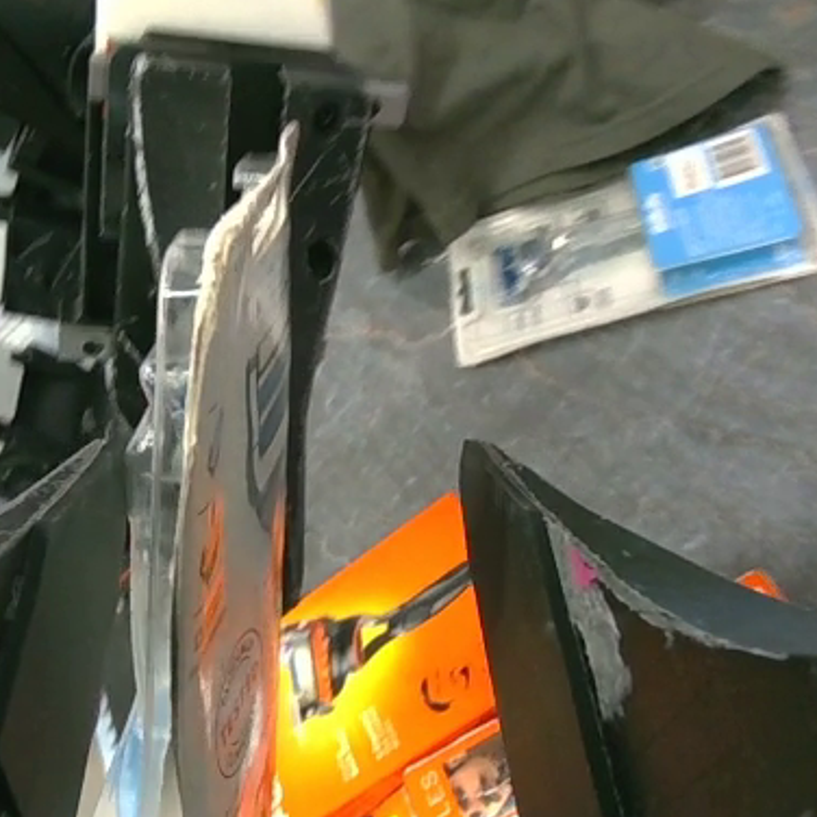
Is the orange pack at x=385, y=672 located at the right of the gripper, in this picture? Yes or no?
Yes
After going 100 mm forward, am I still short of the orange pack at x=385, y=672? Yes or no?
No
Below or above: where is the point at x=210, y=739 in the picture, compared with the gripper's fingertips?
Below
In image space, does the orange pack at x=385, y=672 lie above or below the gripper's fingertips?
Below
